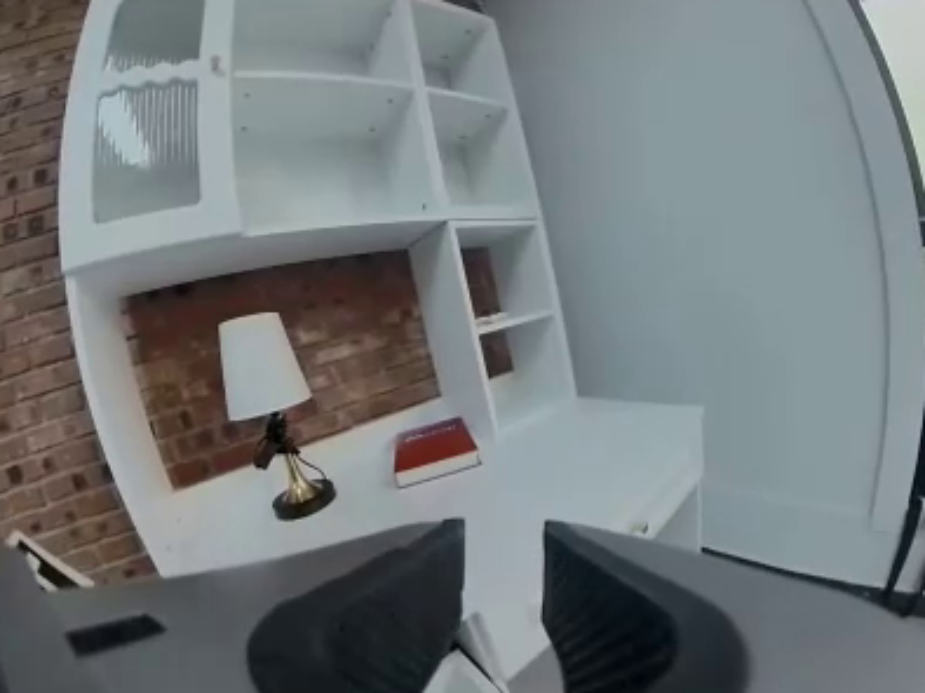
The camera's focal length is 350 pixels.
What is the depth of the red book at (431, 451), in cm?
73.5
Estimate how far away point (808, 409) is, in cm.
77.5
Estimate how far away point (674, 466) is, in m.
0.624
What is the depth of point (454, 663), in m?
0.364
